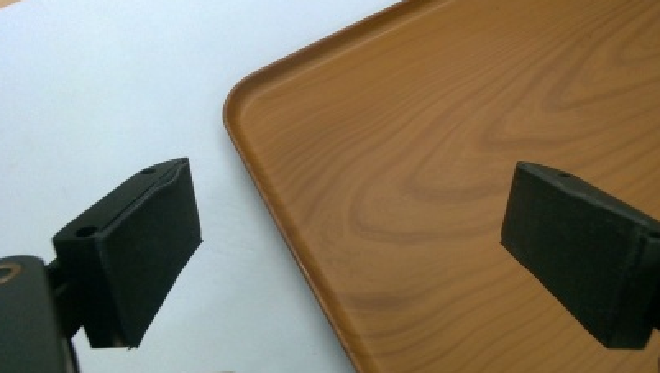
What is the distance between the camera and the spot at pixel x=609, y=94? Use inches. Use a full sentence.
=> The spot at pixel x=609, y=94 has a depth from the camera of 8.7 inches.
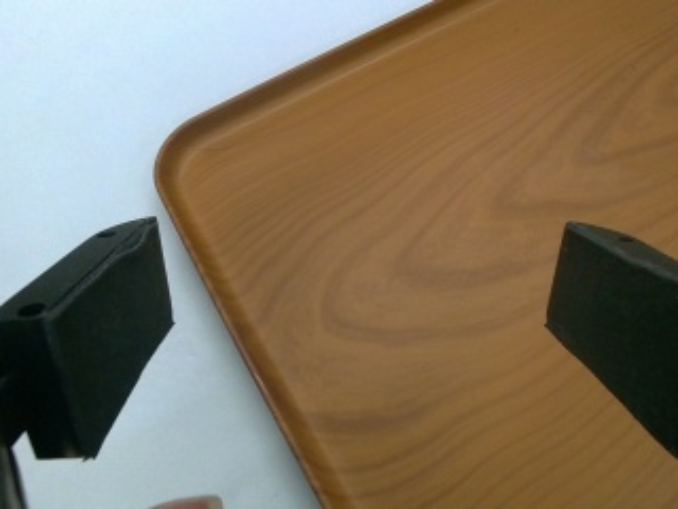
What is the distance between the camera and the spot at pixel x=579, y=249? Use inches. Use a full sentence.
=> The spot at pixel x=579, y=249 has a depth from the camera of 3.5 inches.
